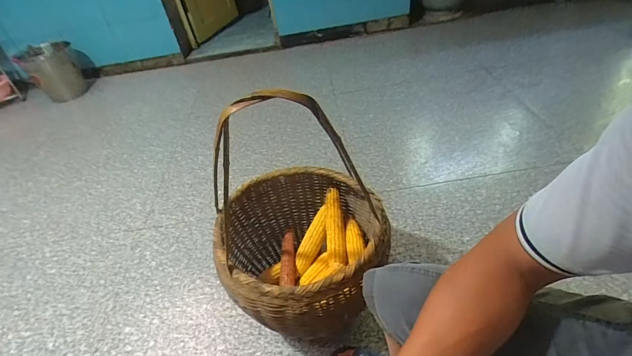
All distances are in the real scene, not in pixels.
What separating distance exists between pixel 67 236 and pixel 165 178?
15.19 inches

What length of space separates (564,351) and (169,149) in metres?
1.537

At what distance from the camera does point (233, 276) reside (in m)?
0.706

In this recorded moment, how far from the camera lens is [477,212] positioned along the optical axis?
1140 millimetres

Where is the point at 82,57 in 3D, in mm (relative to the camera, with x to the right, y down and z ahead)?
(-1366, -703, 2075)

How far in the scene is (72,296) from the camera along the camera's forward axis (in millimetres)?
1073

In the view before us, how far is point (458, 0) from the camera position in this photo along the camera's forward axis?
2222mm

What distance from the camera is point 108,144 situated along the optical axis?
167.5cm

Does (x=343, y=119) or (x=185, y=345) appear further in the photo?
(x=343, y=119)

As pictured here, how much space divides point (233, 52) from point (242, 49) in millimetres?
66

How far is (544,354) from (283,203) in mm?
723

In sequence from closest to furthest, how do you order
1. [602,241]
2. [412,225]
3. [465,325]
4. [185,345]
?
[602,241] < [465,325] < [185,345] < [412,225]

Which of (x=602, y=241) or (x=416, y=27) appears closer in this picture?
(x=602, y=241)

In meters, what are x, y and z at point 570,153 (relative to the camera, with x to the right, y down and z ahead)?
(0.933, -0.091, 1.299)

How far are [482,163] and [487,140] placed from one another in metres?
0.166

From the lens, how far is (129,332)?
97.3 cm

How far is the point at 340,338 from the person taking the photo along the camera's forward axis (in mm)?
890

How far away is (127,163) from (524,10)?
2.484 metres

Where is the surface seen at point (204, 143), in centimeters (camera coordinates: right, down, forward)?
(-49.0, -15.4, 156.3)

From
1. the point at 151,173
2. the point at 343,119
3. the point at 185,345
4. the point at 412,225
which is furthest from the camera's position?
the point at 343,119

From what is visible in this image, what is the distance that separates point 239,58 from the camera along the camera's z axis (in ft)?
6.950

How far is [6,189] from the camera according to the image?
151.8 centimetres

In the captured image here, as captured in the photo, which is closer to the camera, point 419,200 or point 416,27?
point 419,200
